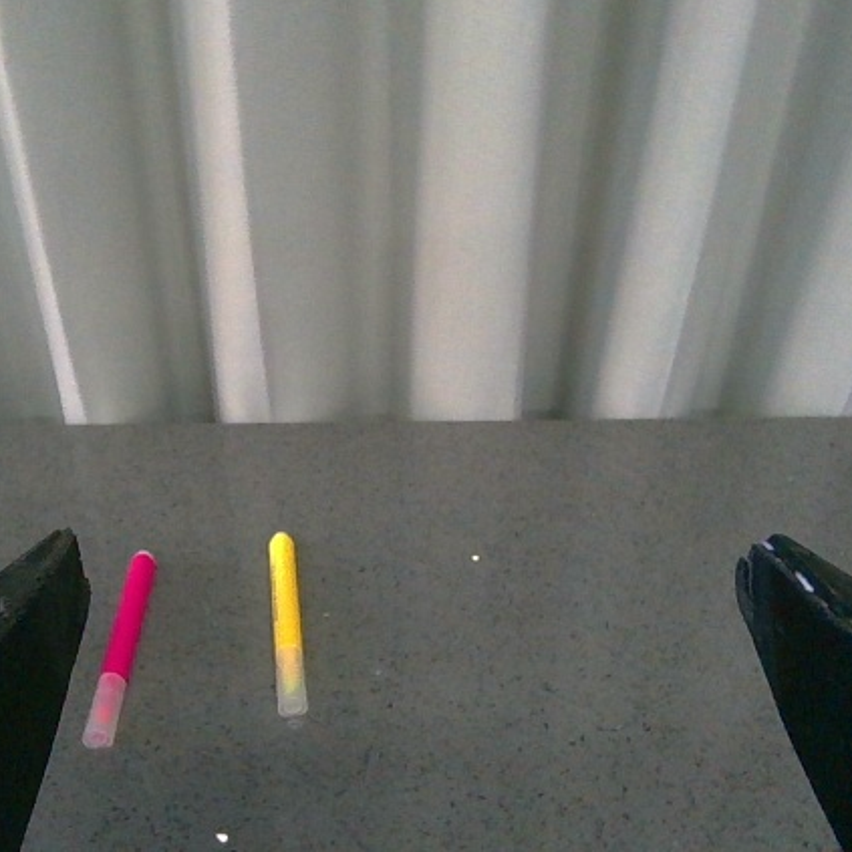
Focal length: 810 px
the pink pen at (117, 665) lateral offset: Left: 0.126 meters
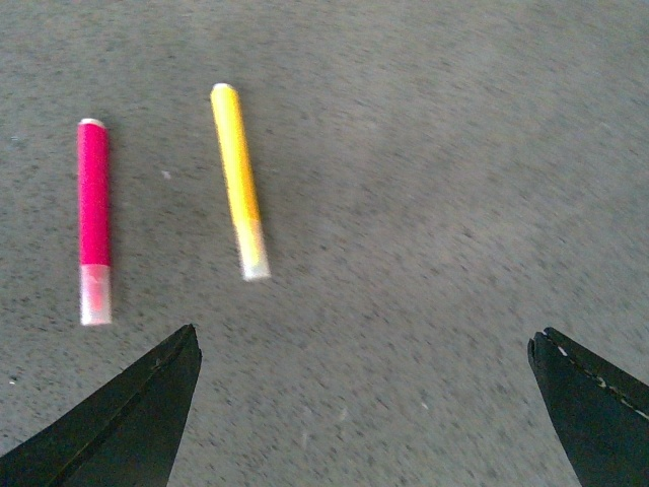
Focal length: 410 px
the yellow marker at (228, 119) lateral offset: Left: 0.071 meters
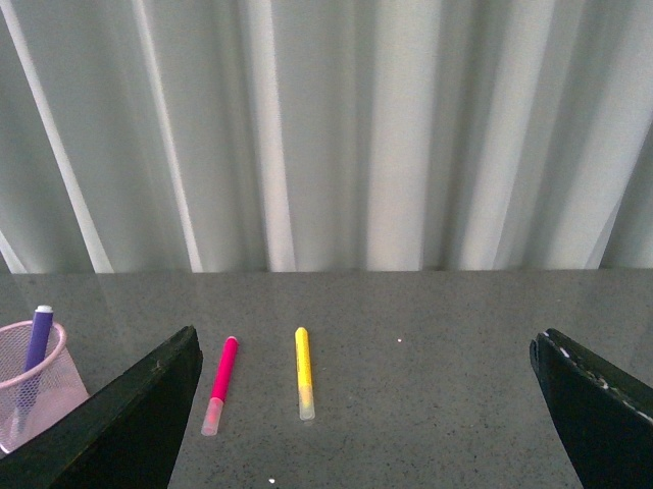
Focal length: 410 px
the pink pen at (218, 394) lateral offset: Left: 0.125 meters
